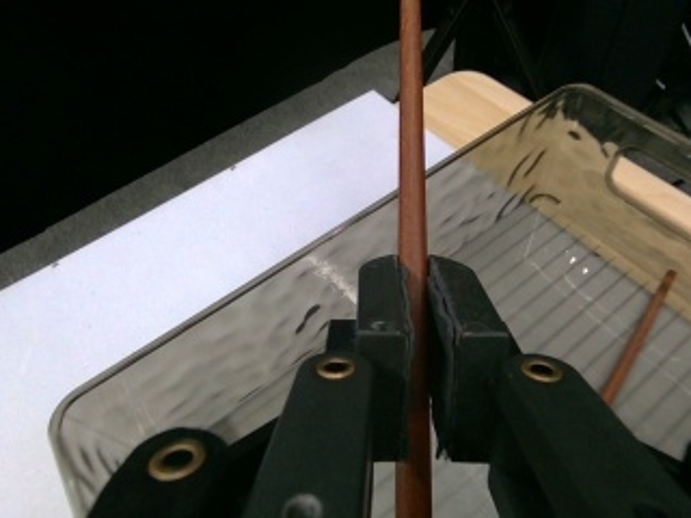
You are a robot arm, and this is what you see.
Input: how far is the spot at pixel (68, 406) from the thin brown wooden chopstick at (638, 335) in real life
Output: approx. 23.5 cm
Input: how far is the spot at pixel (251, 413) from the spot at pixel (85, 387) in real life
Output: approx. 8.5 cm
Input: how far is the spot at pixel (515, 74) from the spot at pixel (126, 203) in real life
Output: approx. 109.0 cm
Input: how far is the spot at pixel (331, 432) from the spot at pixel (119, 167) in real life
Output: approx. 128.3 cm
